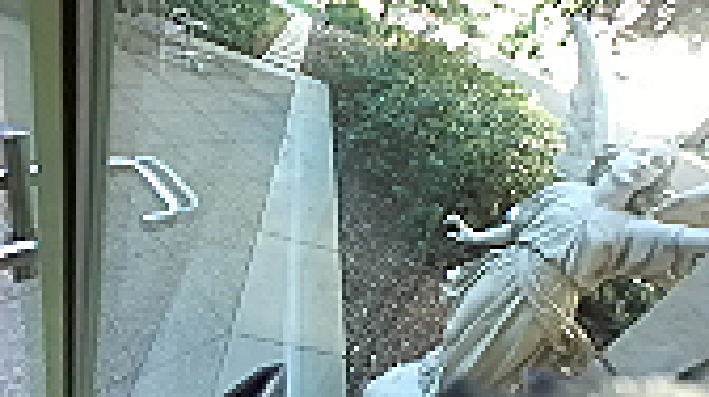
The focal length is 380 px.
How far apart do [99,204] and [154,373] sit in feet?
3.401

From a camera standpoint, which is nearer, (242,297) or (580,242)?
(580,242)

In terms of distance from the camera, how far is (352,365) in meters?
1.712

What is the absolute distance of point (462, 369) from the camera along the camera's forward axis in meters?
1.154

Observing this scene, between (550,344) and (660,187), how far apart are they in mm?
484

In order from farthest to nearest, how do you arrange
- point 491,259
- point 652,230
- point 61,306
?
point 491,259 > point 652,230 > point 61,306

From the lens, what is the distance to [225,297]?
5.037ft

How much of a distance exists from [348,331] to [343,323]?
0.042 meters

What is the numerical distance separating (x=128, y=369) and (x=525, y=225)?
127.0cm

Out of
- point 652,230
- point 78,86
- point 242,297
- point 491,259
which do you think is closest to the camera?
point 78,86

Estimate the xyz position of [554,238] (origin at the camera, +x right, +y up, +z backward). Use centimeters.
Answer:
(52.0, -10.3, -98.4)

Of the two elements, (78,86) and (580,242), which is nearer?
(78,86)

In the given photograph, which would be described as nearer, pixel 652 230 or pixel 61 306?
pixel 61 306

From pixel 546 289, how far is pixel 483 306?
0.600 ft

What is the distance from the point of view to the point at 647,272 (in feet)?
3.039

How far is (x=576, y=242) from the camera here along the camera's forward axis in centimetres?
94.8

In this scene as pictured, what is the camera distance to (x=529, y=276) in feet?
3.348

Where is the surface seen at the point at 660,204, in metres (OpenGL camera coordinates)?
(0.741, -0.015, -0.918)

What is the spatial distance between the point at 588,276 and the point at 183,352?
133.2cm

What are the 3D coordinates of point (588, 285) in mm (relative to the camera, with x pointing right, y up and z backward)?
(603, -222, -976)

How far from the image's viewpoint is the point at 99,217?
19.90 inches

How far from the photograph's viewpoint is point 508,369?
1.101 metres

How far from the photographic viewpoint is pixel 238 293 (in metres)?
1.622
